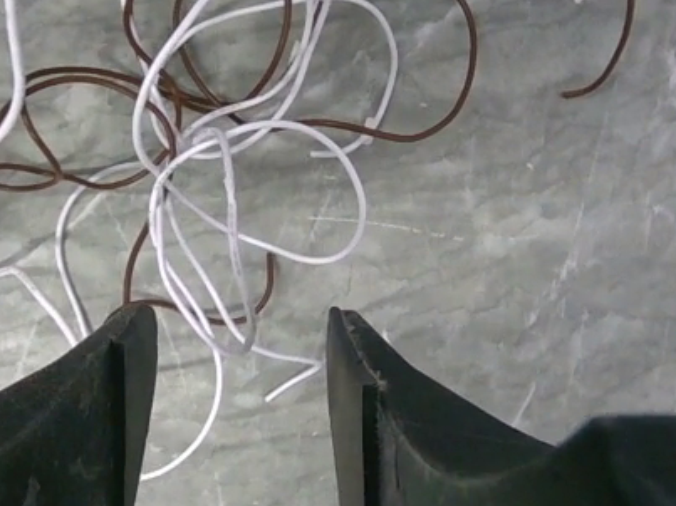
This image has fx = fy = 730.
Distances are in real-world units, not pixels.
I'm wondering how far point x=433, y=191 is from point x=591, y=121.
roughly 51 mm
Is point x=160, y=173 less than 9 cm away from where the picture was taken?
No.
